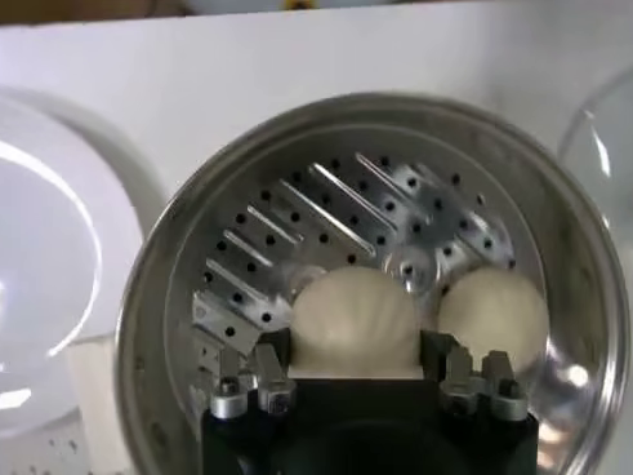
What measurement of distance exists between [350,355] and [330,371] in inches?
0.50

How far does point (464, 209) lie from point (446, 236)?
0.078ft

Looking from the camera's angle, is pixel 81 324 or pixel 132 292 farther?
pixel 81 324

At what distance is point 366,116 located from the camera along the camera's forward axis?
26.4 cm

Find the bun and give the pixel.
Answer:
[353,323]

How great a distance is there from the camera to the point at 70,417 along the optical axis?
1.455 feet

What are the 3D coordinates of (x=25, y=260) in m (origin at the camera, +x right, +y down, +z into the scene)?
(-0.284, 0.022, 0.422)

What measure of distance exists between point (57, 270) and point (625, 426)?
0.67 m

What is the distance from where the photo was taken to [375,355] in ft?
0.70

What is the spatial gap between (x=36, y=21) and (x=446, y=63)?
3.654 ft

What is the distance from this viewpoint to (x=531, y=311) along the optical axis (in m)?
0.27

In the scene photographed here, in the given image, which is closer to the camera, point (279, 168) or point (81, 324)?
point (279, 168)

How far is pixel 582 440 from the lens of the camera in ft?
0.84

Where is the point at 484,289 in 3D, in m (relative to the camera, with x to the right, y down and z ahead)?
(0.113, 0.035, 0.278)

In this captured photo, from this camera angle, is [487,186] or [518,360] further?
[487,186]

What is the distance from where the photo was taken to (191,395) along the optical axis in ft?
0.98

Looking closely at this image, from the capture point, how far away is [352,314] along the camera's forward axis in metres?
0.22

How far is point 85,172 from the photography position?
0.40m
